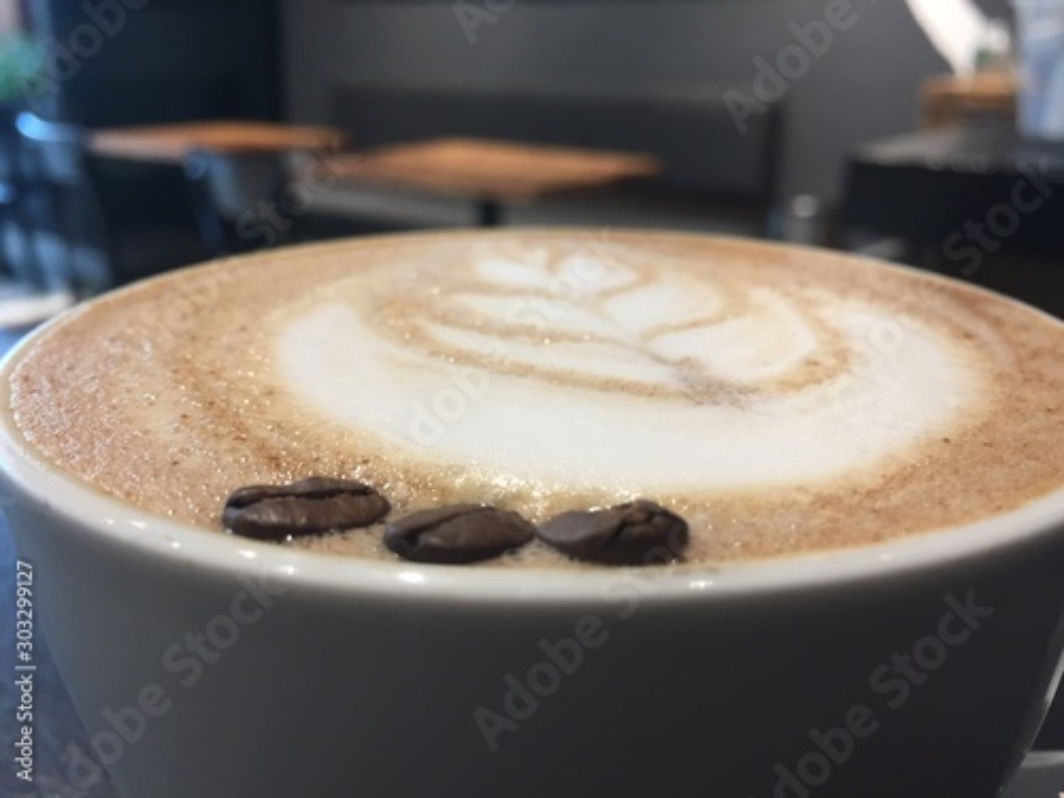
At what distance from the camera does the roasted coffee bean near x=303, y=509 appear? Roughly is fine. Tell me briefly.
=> Roughly 12 centimetres.
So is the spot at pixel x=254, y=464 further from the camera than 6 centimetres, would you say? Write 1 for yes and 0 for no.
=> 1
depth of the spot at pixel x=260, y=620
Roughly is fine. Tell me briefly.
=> Depth: 12 centimetres.
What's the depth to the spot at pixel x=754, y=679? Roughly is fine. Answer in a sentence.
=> It's roughly 12 centimetres from the lens.
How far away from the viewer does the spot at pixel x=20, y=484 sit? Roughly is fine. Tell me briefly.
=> Maybe 12 centimetres.
